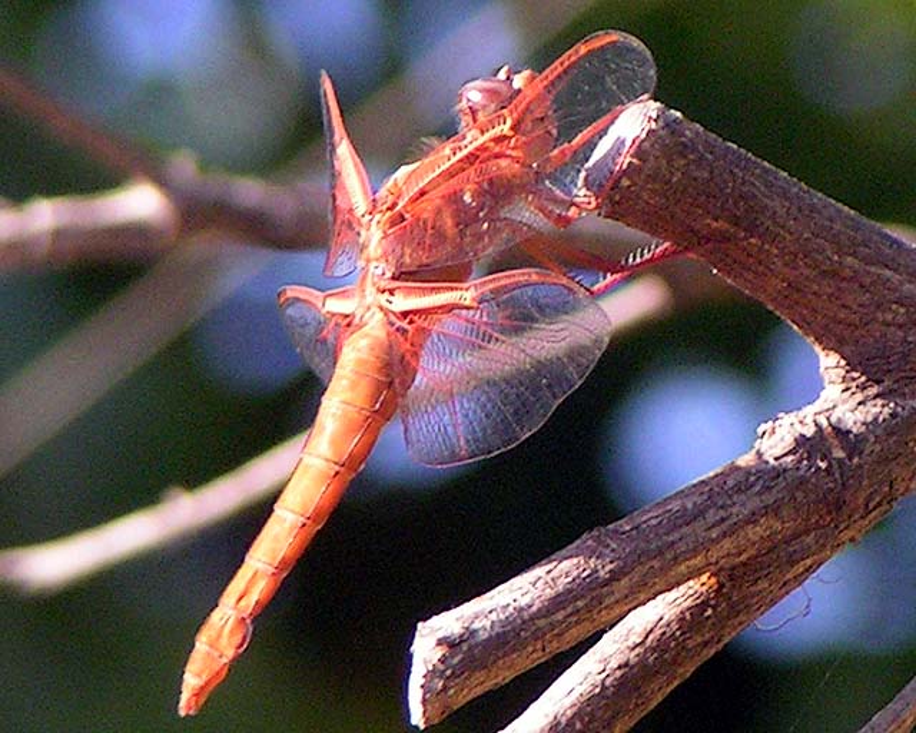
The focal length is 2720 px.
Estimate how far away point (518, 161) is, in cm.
21.3
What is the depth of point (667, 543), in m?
0.174
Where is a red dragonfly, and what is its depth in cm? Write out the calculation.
Position in the image: (437, 307)
Edge pixels: (185, 713), (608, 32)
Size in pixels = sqrt((608 - 185)**2 + (713 - 32)**2) = 802 px
Physical size ~ 6.3 cm
Depth = focal length * physical size / size in pixels = 2720 * 6.3 / 802 = 21.4 cm
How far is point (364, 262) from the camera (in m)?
0.222
